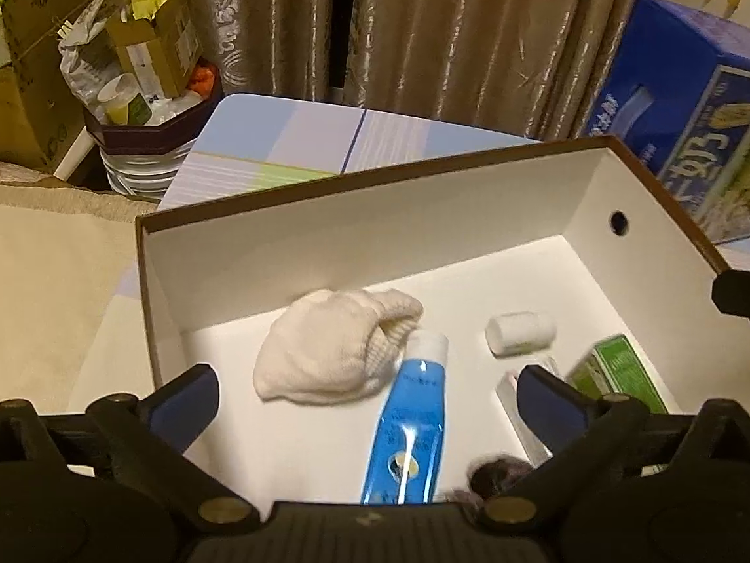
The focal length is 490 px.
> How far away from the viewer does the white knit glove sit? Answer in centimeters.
27.6 centimetres
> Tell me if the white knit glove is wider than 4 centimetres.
yes
